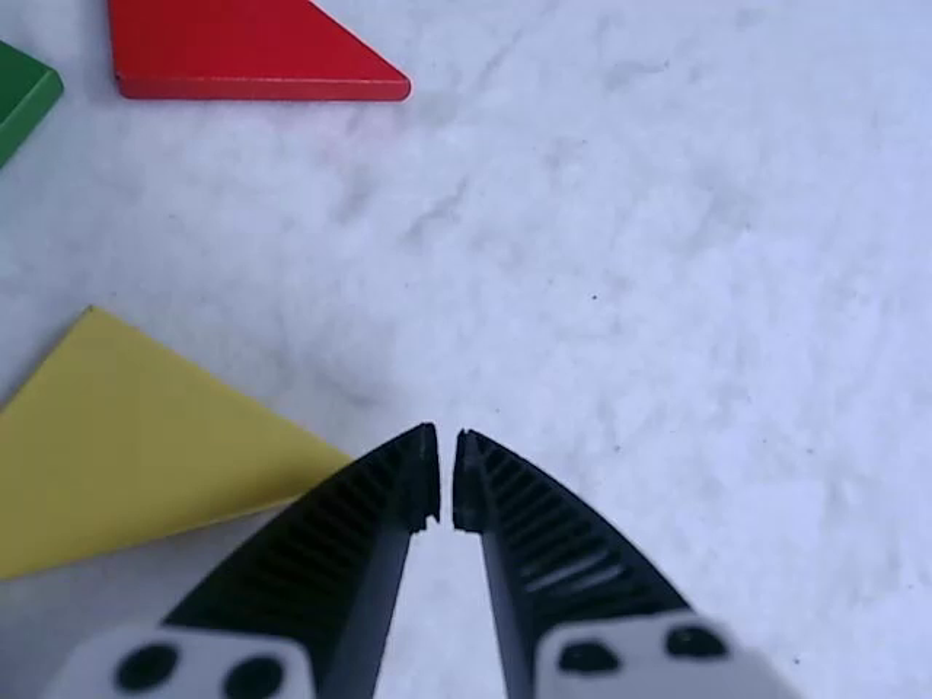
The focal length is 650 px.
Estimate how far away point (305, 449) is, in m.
0.14
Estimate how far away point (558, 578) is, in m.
0.09
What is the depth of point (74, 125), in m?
0.15
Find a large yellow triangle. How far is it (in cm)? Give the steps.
Position in the image: (133, 439)
Edges: (122, 322), (179, 531)
Size in the image = √((179 − 122)² + (531 − 322)²) = 217 px
True size ≈ 4.4 cm
Depth = focal length × true size / size in the image = 650 × 4.4 / 217 = 13.2 cm
